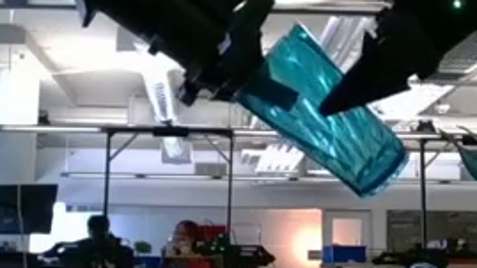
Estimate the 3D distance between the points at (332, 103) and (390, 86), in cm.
5.0
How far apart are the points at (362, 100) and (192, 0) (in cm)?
18.3
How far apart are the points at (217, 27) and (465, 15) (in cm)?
20.9
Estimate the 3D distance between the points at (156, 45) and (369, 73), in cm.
19.7
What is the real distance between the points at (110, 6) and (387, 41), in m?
0.247
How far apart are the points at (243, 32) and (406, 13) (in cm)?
12.4
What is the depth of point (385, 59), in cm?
44.1
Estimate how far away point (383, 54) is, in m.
0.441
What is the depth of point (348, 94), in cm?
47.8
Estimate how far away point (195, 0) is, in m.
0.536
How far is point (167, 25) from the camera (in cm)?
52.0
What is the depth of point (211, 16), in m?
0.532
